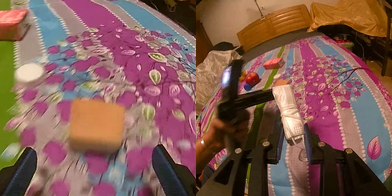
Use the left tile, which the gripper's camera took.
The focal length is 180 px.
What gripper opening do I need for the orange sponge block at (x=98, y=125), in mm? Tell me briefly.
The orange sponge block at (x=98, y=125) measures 46 mm across.
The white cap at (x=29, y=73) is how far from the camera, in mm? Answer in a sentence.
The white cap at (x=29, y=73) is at a depth of 211 mm.
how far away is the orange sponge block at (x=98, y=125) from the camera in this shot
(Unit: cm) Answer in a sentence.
The depth of the orange sponge block at (x=98, y=125) is 14.4 cm.
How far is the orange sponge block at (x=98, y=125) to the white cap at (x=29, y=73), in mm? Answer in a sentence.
The actual distance between the orange sponge block at (x=98, y=125) and the white cap at (x=29, y=73) is close to 122 mm.
